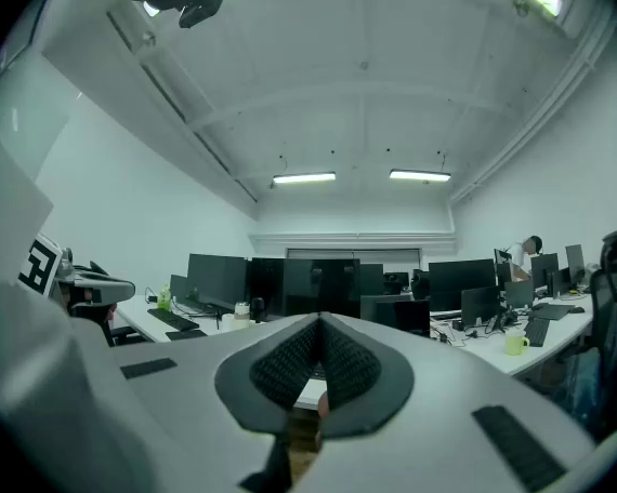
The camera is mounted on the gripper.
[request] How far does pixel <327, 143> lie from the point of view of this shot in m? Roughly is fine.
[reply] 2.7
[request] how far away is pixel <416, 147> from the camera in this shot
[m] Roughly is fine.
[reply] 2.4
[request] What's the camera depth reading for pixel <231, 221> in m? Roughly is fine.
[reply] 3.6
